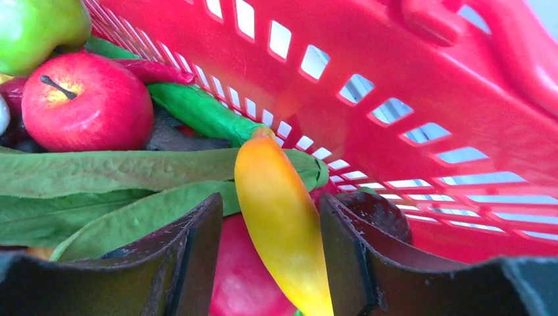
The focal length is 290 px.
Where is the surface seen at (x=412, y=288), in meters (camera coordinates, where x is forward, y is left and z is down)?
(0.051, -0.024, 0.023)

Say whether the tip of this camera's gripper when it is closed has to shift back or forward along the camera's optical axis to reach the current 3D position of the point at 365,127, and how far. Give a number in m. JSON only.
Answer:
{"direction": "back", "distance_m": 0.019}

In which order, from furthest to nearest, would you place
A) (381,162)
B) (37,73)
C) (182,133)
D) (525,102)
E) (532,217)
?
(182,133) > (37,73) > (381,162) > (532,217) > (525,102)

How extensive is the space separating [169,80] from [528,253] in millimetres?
261

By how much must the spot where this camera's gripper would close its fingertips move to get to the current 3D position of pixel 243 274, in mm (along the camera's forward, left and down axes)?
(20, 17, 48)

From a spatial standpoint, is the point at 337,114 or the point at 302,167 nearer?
the point at 337,114

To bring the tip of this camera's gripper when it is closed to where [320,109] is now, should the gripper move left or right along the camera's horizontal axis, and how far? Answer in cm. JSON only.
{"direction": "right", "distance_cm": 2.4}

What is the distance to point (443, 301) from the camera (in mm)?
47

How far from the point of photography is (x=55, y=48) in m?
0.188

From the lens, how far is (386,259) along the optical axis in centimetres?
6.7

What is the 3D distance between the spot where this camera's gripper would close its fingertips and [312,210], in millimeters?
23

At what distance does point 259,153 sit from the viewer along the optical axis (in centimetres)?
15.6

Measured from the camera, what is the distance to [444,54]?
7.2 centimetres

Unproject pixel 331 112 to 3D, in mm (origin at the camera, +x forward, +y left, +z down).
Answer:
(137, -25, -23)

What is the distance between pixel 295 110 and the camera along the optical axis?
0.162m

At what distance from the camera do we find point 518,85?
6.9cm

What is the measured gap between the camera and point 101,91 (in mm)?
183

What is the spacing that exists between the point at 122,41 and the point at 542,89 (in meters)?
0.291

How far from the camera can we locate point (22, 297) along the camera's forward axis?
0.111 ft

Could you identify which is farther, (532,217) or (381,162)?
(381,162)

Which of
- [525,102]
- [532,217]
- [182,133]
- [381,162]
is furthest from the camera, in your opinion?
[182,133]

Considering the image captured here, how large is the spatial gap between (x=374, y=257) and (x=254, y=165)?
9.2cm

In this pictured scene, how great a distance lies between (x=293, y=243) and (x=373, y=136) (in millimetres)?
65

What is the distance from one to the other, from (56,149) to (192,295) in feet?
0.502

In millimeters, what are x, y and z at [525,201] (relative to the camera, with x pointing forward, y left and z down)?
(109, -95, 16)

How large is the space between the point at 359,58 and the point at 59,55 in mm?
200

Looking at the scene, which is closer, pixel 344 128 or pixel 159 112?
pixel 344 128
